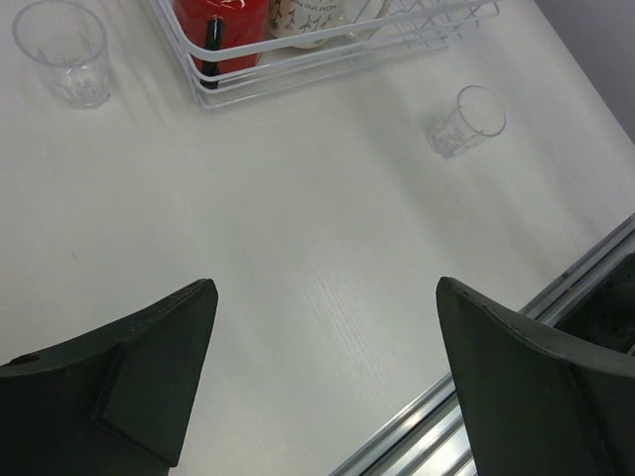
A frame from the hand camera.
1. Give the along-axis distance from the fingertip plane to the white patterned mug at pixel column 292, row 17. Measure in millimeters. Format: JSON
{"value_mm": 342}
2. How far do the fingertips need to slide left or right to match up with the white patterned mug at pixel column 292, row 17, in millimeters? Format: JSON Count right as positive.
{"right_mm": -35}
3. side-to-side offset of the dish rack at pixel column 387, row 45 from fingertips
Measure in millimeters. Format: JSON Use signs: + is right.
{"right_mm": 78}
4. Left or right of the gripper: the red mug at pixel column 214, row 24? Format: JSON
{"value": "left"}
5. Report the distance the red mug at pixel column 214, row 24 lies ahead of the fingertips along the gripper's heading. Measure in millimeters. Format: JSON
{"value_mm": 260}
6. How far must the end effector move forward until its tips are level with the dish rack at pixel column 387, row 45, in millimeters? Format: JSON
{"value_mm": 431}
